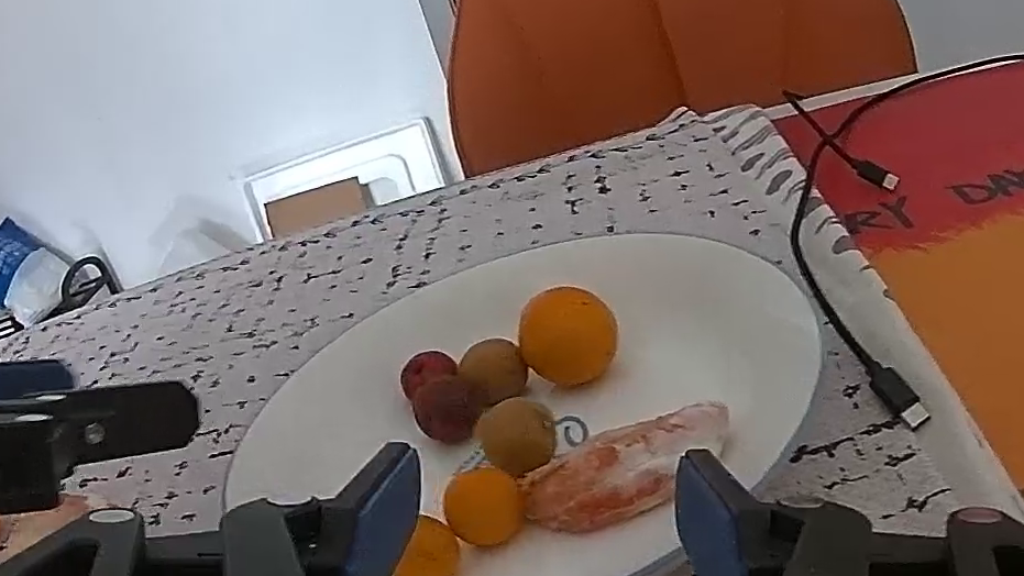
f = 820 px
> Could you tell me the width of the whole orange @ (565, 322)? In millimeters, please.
37 millimeters
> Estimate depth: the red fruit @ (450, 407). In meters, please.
0.301 meters
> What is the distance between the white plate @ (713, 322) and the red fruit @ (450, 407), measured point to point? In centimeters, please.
10.2 centimeters
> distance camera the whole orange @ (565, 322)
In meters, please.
0.303 meters
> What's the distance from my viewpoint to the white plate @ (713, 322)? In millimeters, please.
294 millimeters
